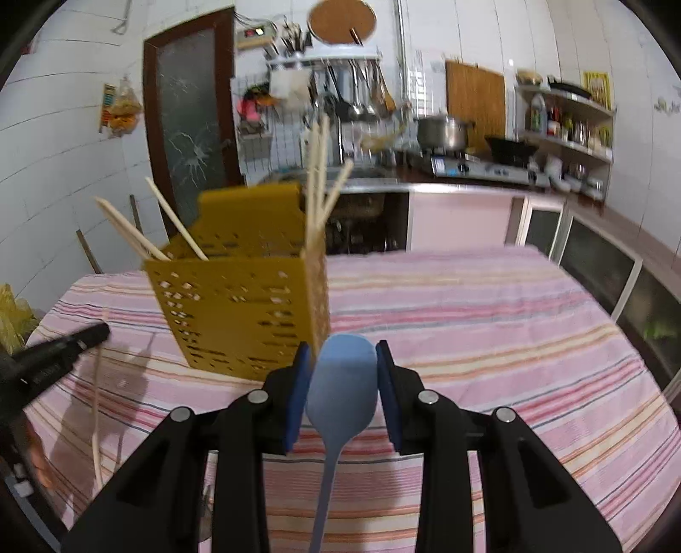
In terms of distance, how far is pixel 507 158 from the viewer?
3.391ft

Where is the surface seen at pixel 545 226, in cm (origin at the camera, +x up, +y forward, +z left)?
(27.4, 102.3, -104.3)

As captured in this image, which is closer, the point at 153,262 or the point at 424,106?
the point at 153,262

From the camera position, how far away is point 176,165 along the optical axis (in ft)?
4.259

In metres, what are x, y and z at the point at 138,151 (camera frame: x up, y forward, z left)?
(0.841, 1.178, 1.333)

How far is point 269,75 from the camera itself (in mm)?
1055

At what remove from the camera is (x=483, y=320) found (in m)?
0.271

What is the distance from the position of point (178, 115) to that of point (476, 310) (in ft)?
5.772

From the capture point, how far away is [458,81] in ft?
3.595

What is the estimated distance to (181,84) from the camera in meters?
1.018

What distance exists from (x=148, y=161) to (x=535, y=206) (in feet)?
7.331

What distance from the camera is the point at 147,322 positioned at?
292mm

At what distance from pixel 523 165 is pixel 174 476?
5.007 ft

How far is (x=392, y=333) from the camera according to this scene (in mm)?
269

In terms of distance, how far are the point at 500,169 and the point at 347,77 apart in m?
0.882

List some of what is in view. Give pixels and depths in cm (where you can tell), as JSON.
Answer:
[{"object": "pot", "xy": [443, 132], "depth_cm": 94.8}, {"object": "dark door", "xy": [192, 106], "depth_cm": 111.4}, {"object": "chopstick", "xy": [96, 409]}, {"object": "table", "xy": [490, 323], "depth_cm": 26.6}, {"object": "blue spoon", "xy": [341, 383]}]

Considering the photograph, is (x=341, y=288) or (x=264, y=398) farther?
(x=341, y=288)

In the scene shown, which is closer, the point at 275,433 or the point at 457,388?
the point at 275,433
